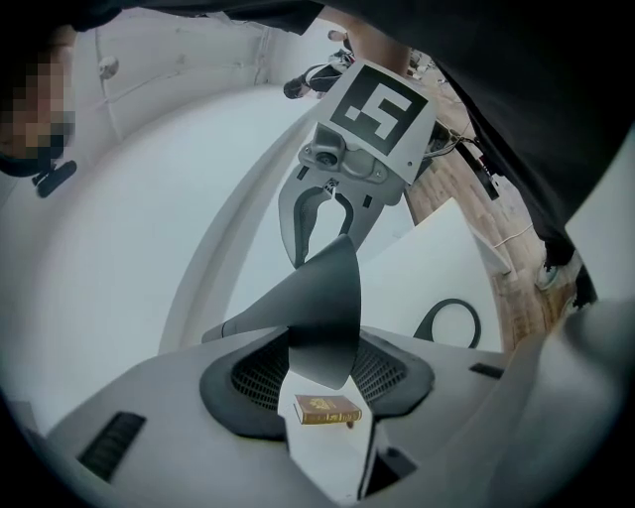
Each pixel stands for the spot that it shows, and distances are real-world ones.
1. Give an estimate of the distance between the spot at (x=433, y=177) and the spot at (x=344, y=342). No need to be exact.
1.84 metres
2. Determine whether the spot at (x=272, y=277) or the spot at (x=275, y=185) is closer to the camera.
the spot at (x=272, y=277)
3. Between the spot at (x=274, y=239) and the spot at (x=421, y=231), what's closest to the camera?
the spot at (x=421, y=231)
